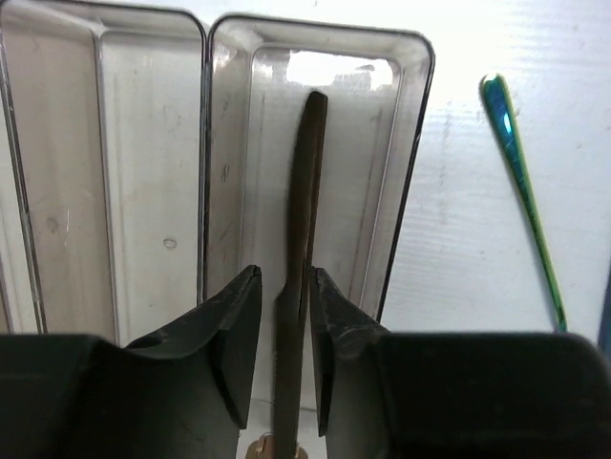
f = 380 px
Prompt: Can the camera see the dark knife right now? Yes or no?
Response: yes

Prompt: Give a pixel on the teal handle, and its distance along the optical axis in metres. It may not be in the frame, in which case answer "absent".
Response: (521, 181), 0.187m

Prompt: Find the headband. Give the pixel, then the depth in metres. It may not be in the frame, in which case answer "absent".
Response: absent

